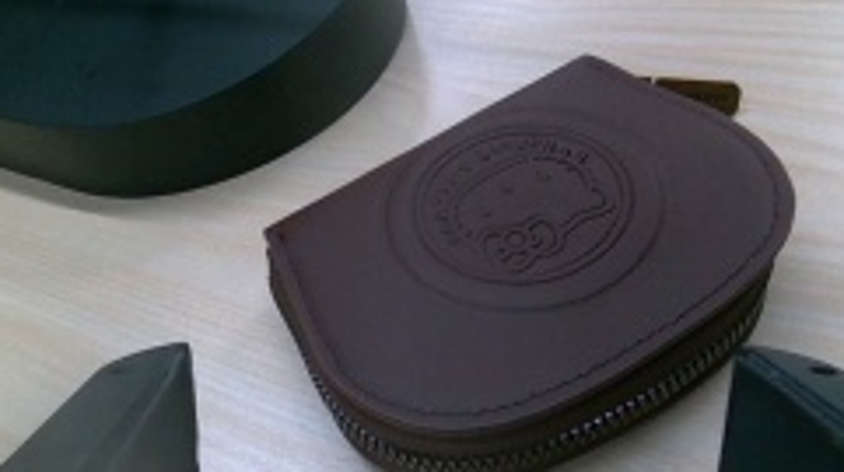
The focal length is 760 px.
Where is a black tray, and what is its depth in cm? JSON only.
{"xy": [110, 54], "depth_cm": 29.6}
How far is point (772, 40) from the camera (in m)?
0.219
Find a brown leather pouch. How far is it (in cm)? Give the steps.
Pixel: (520, 281)
Edges: (322, 396), (768, 153)
Size in pixels = √((768 − 322)² + (396 − 153)²) = 508 px
True size ≈ 10.7 cm
Distance = focal length × true size ÷ size in pixels = 760 × 10.7 ÷ 508 = 16.0 cm
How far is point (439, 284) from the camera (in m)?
0.159
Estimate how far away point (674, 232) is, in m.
0.154
